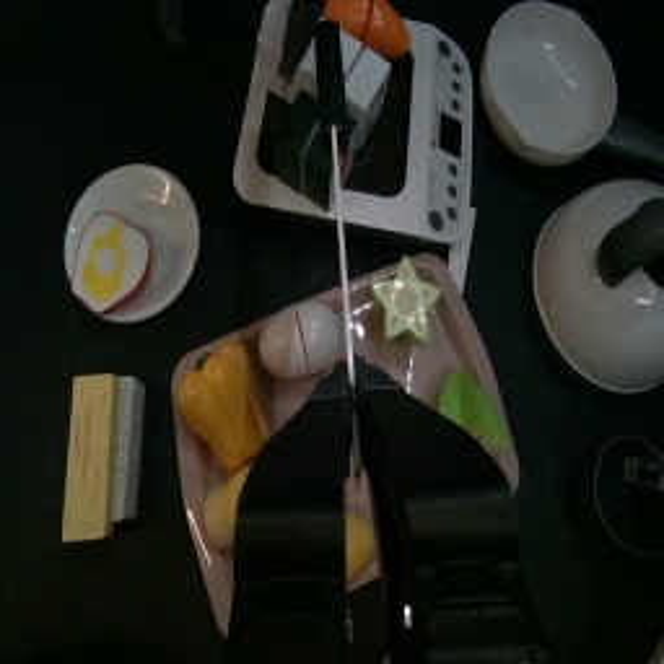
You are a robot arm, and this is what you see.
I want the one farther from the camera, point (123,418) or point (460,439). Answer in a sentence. Point (123,418), it's more distant.
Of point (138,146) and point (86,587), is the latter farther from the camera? No.
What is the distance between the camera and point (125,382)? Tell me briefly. About 25.8 centimetres.
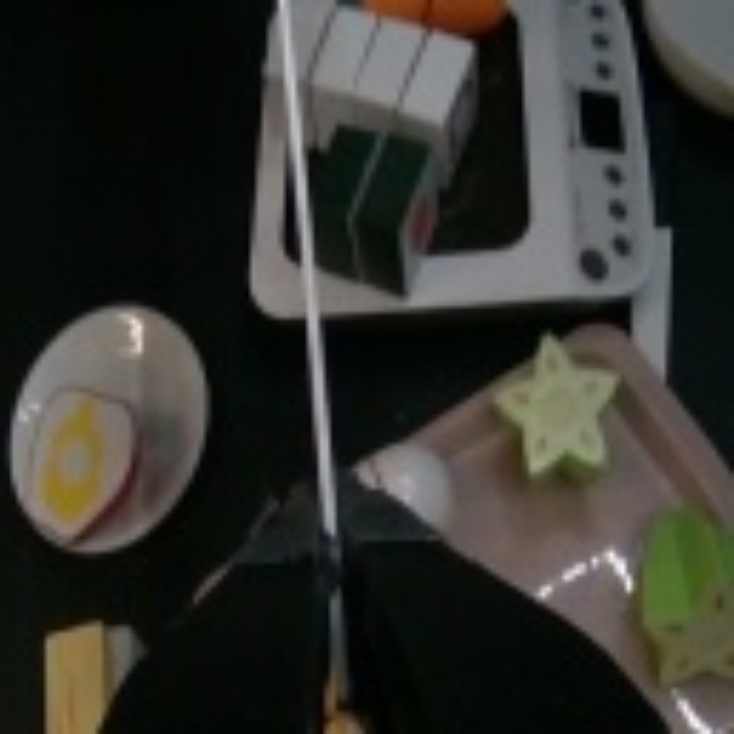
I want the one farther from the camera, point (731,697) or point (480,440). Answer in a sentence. Point (480,440), it's more distant.
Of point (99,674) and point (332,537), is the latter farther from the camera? No.
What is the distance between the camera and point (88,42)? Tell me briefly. About 50.8 centimetres.
